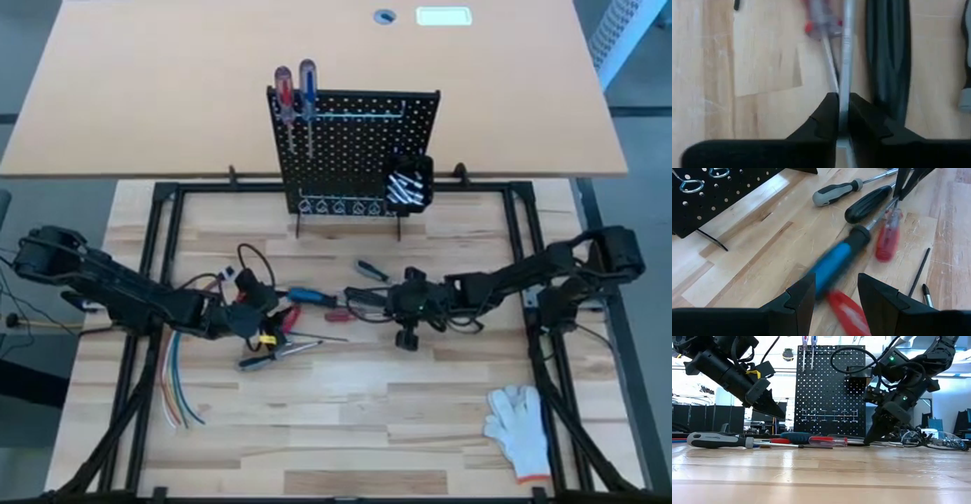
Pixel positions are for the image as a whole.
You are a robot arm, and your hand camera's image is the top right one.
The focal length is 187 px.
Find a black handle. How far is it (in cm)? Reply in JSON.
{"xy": [887, 40], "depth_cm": 11.3}
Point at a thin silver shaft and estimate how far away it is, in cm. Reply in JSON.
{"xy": [845, 34], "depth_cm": 12.2}
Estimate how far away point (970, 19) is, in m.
0.123
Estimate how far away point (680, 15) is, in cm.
15.1
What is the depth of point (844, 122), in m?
0.095
